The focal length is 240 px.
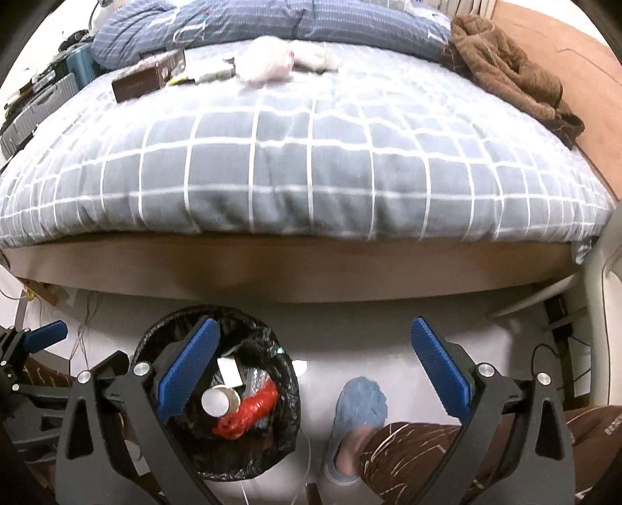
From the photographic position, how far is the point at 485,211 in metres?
0.18

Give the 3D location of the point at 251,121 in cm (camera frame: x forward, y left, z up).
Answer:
(16.2, 5.1, 10.3)

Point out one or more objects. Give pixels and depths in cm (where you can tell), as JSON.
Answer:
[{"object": "blue slipper", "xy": [358, 408], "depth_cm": 44.9}, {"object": "grey checked quilt", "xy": [311, 167], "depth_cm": 16.3}, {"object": "brown box", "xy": [150, 76]}, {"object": "brown garment", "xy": [513, 78]}, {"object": "bin", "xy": [156, 338], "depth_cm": 31.1}]

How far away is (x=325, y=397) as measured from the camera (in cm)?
49.4

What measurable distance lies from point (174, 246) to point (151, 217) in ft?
0.23

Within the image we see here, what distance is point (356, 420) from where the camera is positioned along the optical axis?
0.43 m

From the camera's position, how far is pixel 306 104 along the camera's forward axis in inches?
7.13

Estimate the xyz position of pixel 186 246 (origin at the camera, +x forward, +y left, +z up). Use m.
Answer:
(0.225, 0.137, 0.008)

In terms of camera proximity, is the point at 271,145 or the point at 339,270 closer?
the point at 271,145

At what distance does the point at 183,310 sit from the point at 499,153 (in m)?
0.48

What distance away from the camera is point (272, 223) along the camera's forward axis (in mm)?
179

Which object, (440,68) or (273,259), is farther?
(440,68)

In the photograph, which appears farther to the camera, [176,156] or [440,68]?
[440,68]

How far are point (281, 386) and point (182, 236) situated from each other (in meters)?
0.23

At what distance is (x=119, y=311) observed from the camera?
534 millimetres

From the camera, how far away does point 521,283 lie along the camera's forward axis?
1.332 ft

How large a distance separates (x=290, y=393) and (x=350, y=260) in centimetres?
19.3

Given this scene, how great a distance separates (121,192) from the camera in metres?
0.15
